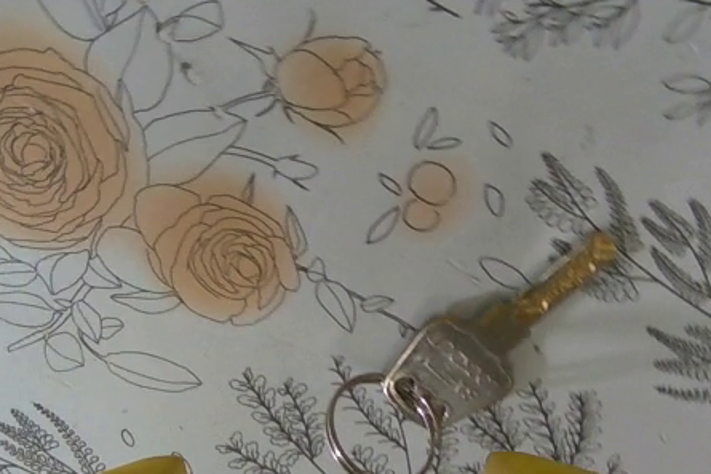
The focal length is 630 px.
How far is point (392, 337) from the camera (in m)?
0.126
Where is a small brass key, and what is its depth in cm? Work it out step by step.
Pixel: (454, 371)
Edge pixels: (342, 467), (594, 233)
Span in pixels = √((594 - 342)² + (467 - 233)²) = 344 px
True span ≈ 7.1 cm
Distance = focal length × true span / span in pixels = 630 × 7.1 / 344 = 13.0 cm
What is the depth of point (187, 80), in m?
0.111
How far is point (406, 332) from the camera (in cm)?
12.5
